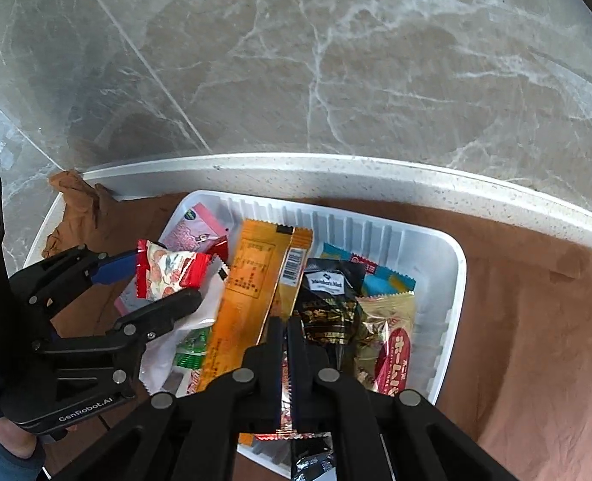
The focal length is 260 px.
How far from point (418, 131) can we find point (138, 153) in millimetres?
296

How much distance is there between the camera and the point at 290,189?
22.5 centimetres

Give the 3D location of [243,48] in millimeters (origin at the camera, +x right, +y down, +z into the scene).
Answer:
(-30, -117, 125)

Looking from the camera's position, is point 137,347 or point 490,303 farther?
point 490,303

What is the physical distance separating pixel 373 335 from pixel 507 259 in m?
0.146

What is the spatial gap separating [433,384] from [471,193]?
0.425 ft

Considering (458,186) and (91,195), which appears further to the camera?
(91,195)

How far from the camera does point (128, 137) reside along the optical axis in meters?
0.237

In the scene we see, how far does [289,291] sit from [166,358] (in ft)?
0.322

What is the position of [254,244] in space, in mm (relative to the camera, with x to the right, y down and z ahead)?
(-22, 2, 138)

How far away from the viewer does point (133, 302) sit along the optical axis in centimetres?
18.4

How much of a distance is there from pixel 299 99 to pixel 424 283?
16.1cm

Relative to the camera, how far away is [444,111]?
122 millimetres

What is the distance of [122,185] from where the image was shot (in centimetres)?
32.6

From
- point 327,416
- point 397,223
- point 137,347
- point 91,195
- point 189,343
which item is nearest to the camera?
point 327,416

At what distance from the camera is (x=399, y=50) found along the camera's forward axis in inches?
3.96

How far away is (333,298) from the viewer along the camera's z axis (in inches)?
5.45

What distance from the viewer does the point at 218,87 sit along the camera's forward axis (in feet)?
0.517

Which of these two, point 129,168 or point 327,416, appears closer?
point 327,416

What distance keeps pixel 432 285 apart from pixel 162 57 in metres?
0.262

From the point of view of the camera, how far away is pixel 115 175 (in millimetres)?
310

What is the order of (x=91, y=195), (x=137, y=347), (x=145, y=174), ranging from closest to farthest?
1. (x=137, y=347)
2. (x=145, y=174)
3. (x=91, y=195)

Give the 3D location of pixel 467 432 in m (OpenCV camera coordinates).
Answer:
(0.129, 0.136, 0.119)
